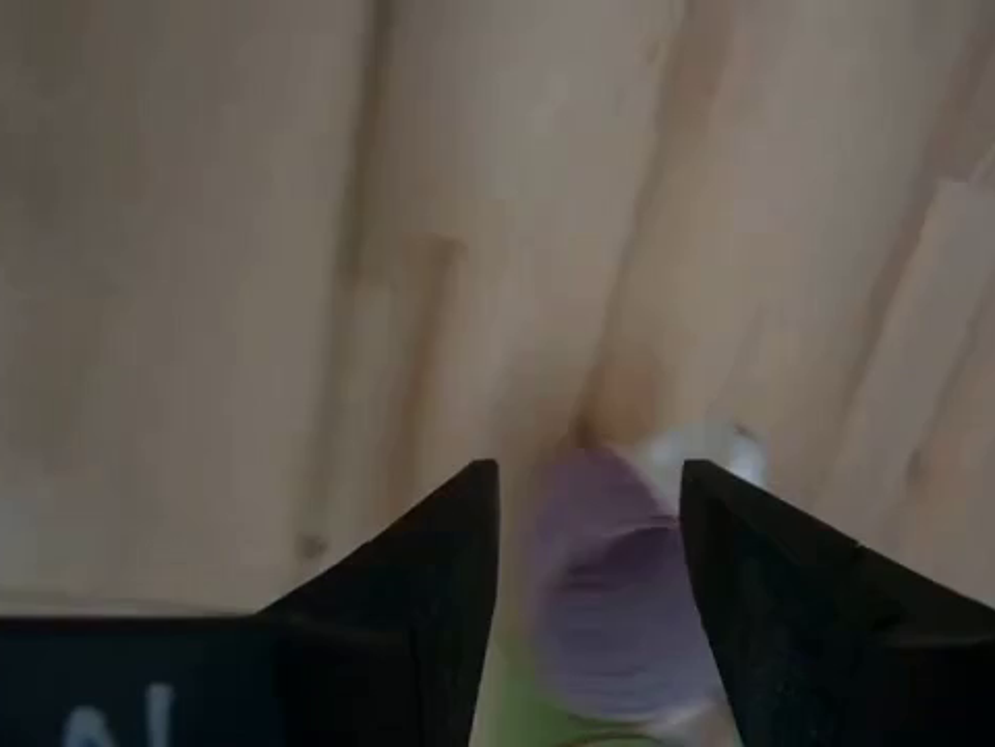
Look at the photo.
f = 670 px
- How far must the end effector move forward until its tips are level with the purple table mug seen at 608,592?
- 0.089 metres along the approach axis.
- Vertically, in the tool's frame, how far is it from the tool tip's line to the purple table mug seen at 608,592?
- Estimate: 0.087 metres down.
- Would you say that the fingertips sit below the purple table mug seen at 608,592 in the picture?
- No.
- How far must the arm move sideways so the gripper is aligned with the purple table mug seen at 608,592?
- It's 0.013 metres to the right.
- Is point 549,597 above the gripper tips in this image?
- No.
